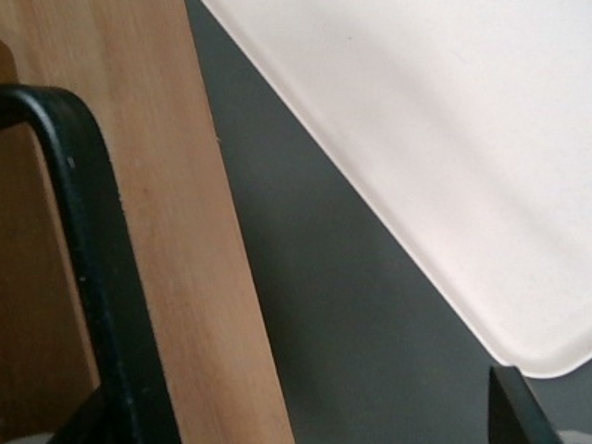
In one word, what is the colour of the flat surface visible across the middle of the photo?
Grey
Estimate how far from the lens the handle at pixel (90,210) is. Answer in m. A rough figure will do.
0.12 m.
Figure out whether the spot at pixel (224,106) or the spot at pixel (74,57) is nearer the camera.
That would be the spot at pixel (74,57).
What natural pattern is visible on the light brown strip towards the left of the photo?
Wood grain
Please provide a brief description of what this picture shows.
The picture shows a close view of a white, tray-like object with a rounded corner over a dark grey surface, beside a light brown wooden strip and a curved black bar.
